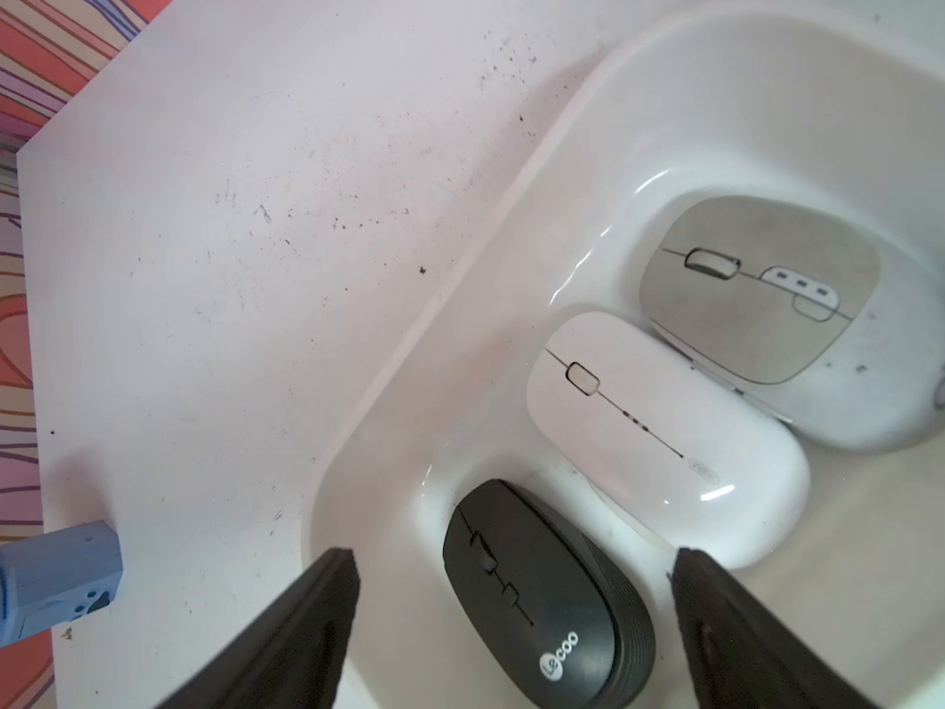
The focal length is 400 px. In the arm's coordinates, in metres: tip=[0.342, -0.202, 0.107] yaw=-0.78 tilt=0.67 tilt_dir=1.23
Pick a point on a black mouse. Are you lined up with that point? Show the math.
Black mouse: pixel (554, 609)
Spot straight below the gripper: (577, 492)
Offset right in the image ≈ -0.005 m
Offset up in the image ≈ -0.036 m
Image right, in the arm's axes = (cos(yaw), sin(yaw)) = (cos(-0.78), sin(-0.78)) = (0.711, -0.703)
Image up, in the arm's axes = (-sin(yaw), cos(yaw)) = (0.703, 0.711)
Move = offset right × image right + offset up × image up = -0.005 × (0.711, -0.703) + (-0.036) × (0.703, 0.711) = (-0.029, -0.022) m
Target = tip + move = (0.342, -0.202) + (-0.029, -0.022) = (0.313, -0.224) m
Length of the move = √((-0.029)² + (-0.022)²) = 0.036 m
Lined up (within 0.02 m)? 0.036 ≥ 0.02, so no
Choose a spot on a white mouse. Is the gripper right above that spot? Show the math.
White mouse: pixel (696, 464)
Spot straight below the gripper: (577, 492)
Offset right in the image ≈ 0.047 m
Offset up in the image ≈ 0.018 m
Image right, in the arm's axes = (cos(yaw), sin(yaw)) = (cos(-0.78), sin(-0.78)) = (0.711, -0.703)
Image up, in the arm's axes = (-sin(yaw), cos(yaw)) = (0.703, 0.711)
Move = offset right × image right + offset up × image up = 0.047 × (0.711, -0.703) + 0.018 × (0.703, 0.711) = (0.046, -0.020) m
Target = tip + move = (0.342, -0.202) + (0.046, -0.020) = (0.388, -0.222) m
Length of the move = √(0.046² + (-0.020)²) = 0.050 m
Lined up (within 0.02 m)? 0.050 ≥ 0.02, so no
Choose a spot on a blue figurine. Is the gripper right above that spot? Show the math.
Blue figurine: pixel (43, 579)
Spot straight below the gripper: (577, 492)
Offset right in the image ≈ -0.350 m
Offset up in the image ≈ -0.067 m
Image right, in the arm's axes = (cos(yaw), sin(yaw)) = (cos(-0.78), sin(-0.78)) = (0.711, -0.703)
Image up, in the arm's axes = (-sin(yaw), cos(yaw)) = (0.703, 0.711)
Move = offset right × image right + offset up × image up = -0.350 × (0.711, -0.703) + (-0.067) × (0.703, 0.711) = (-0.296, 0.198) m
Target = tip + move = (0.342, -0.202) + (-0.296, 0.198) = (0.046, -0.004) m
Length of the move = √((-0.296)² + 0.198²) = 0.356 m
Lined up (within 0.02 m)? 0.356 ≥ 0.02, so no
